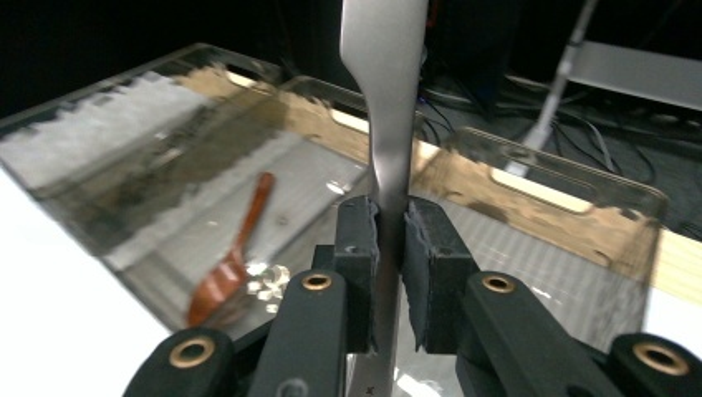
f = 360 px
How far into the scene is the spot at (467, 38), counting from the camera? -> Somewhere near 149.1 centimetres.
Of the two, the spot at (67, 356) and the flat metal utensil at (384, 100), which one is farther back? -> The spot at (67, 356) is deeper.
In this picture, how far from the camera is the spot at (535, 111)? -> Looks like 168.9 centimetres.
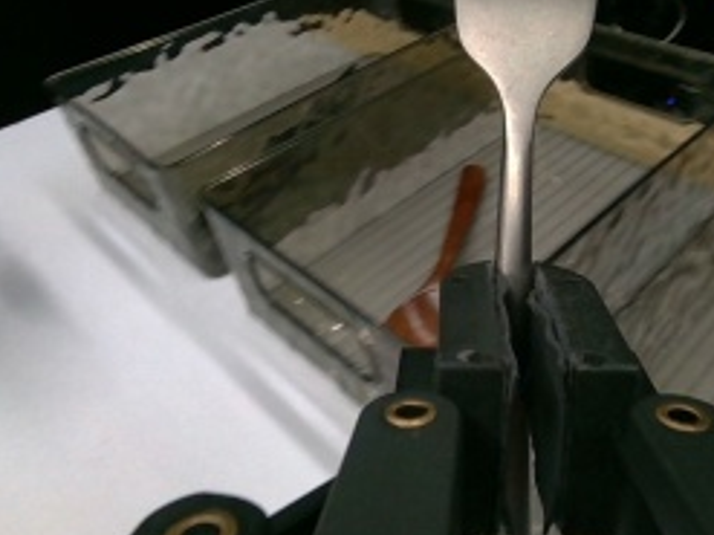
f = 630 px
How far into the scene is the fork at (527, 7), counting from the camera? -> Somewhere near 11.2 centimetres.
Of the two, the spot at (576, 461) and the spot at (634, 65), which one is farther back? -> The spot at (634, 65) is deeper.
In this picture, how far from the camera is the spot at (700, 420)? -> Looks like 6.4 centimetres.
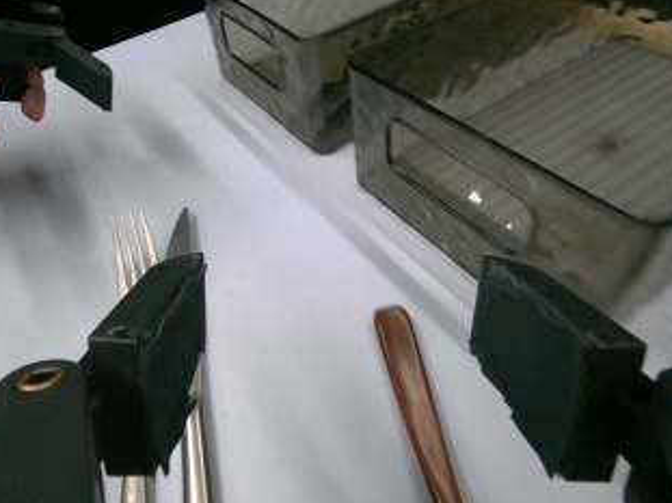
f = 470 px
How far into the scene is the brown wooden spoon at (418, 406), counting from the camera? -> Somewhere near 18.5 centimetres.
Of the two, the spot at (210, 275) and the spot at (582, 335), which one is farther back? -> The spot at (210, 275) is deeper.
In this picture, how far from the camera is the spot at (240, 419)? -> Looks like 19.2 centimetres.
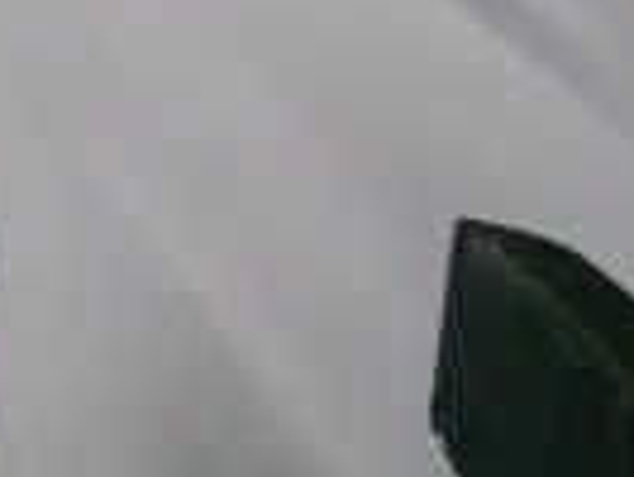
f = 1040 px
How far into the scene is the spot at (626, 131), counting from the camera? -> Somewhere near 19.0 centimetres.
Of the two, the spot at (240, 178) and the spot at (83, 455), which one is farther back? -> The spot at (240, 178) is deeper.
In this picture, how far from the camera is the spot at (297, 7)? -> Looks like 20.8 centimetres.
